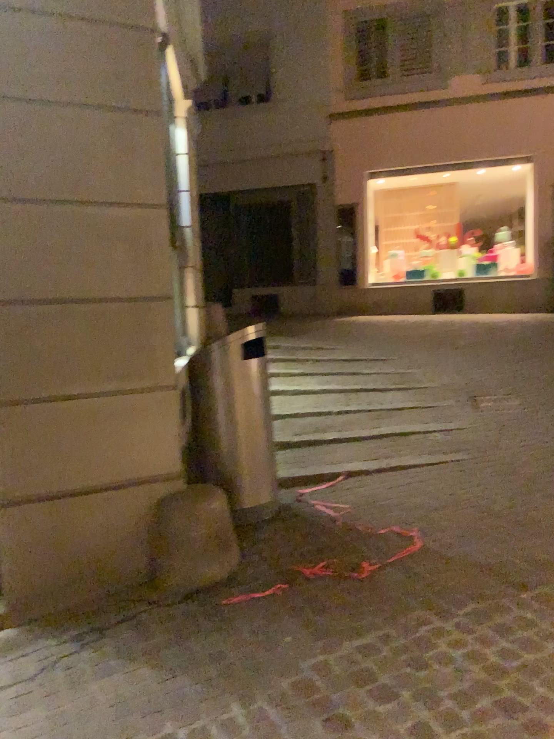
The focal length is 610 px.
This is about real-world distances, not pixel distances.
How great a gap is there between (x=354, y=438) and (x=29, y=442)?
264 cm

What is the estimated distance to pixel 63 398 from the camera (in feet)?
9.95

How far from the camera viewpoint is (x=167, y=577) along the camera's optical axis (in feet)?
10.3

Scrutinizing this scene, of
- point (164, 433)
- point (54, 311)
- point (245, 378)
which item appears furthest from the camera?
point (245, 378)

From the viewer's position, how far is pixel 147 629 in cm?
277

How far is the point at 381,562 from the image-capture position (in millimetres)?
3092

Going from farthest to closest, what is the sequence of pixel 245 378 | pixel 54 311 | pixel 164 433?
pixel 245 378 → pixel 164 433 → pixel 54 311

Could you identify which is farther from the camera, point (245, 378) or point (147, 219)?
point (245, 378)

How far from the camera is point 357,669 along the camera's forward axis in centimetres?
232

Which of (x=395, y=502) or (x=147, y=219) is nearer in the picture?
(x=147, y=219)

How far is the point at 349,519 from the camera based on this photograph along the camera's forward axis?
360 centimetres

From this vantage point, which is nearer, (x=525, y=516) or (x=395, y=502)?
(x=525, y=516)

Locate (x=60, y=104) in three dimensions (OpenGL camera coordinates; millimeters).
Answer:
(-1030, 1232, -2943)

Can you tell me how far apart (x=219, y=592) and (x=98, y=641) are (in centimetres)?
59

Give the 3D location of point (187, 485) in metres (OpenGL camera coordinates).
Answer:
(-0.49, -0.68, -3.40)

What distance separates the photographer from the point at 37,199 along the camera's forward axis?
292 cm

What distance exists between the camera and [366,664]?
234 cm

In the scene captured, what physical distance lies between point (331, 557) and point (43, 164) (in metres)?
2.42

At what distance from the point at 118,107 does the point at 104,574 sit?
2364 mm

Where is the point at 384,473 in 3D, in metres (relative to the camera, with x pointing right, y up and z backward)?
(0.74, -0.77, -4.23)

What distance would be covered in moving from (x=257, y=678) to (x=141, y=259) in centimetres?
201

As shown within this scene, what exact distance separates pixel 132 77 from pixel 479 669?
305 centimetres

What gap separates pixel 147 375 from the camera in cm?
321
